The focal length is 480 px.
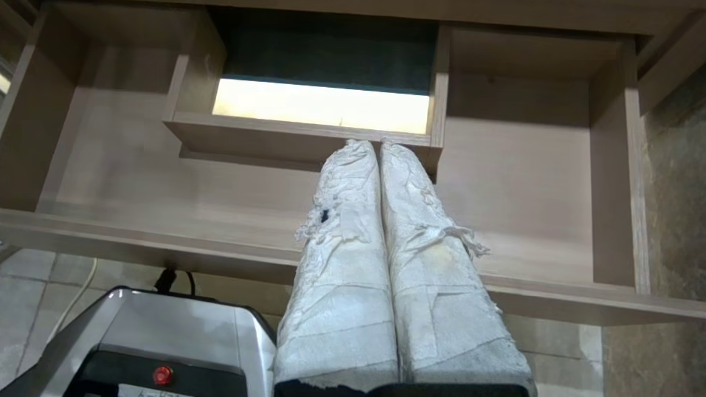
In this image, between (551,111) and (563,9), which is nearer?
(563,9)

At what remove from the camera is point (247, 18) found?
90.1 cm

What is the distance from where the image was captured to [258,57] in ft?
2.948

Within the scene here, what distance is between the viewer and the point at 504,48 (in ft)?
2.424

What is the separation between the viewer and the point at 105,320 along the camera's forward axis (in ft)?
2.432

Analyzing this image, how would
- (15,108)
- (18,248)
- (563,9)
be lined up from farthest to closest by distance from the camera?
(18,248) > (15,108) > (563,9)

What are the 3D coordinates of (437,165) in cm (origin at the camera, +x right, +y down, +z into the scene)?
(12.9, -5.0, 73.7)

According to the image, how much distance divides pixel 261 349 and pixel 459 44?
0.557m

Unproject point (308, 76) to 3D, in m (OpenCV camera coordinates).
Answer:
(-0.082, -0.226, 0.886)

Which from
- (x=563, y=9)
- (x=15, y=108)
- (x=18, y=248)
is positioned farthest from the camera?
(x=18, y=248)

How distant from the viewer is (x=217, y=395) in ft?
2.300

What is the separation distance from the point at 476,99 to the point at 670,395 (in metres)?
0.511

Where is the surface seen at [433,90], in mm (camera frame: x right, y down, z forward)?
(119, -160, 712)

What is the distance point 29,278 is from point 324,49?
0.784m

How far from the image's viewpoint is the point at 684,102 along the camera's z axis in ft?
2.352

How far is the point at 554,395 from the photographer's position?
0.879 m

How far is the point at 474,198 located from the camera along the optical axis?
759mm

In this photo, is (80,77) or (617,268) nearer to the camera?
(617,268)

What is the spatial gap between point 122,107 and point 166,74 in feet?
0.321

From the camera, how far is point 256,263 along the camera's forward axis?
1.865 feet

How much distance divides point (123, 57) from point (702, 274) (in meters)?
0.970

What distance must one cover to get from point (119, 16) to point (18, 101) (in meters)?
0.208
